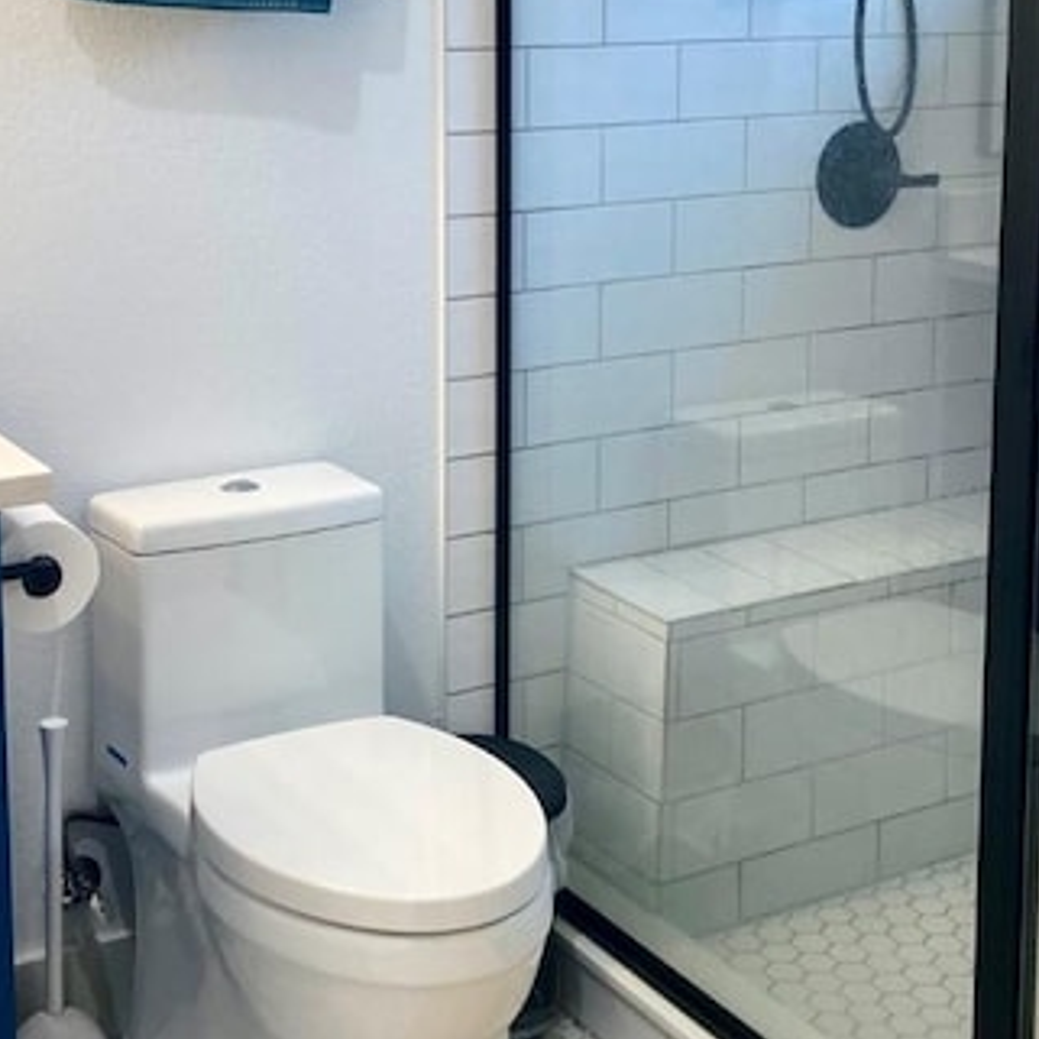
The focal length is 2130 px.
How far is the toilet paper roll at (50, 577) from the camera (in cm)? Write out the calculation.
Edges: (42, 503), (42, 635)
Actual span: about 13.1 cm
Span in pixels = 635 - 503 = 132 px
Depth = focal length * actual span / span in pixels = 2130 * 13.1 / 132 = 211.4 cm
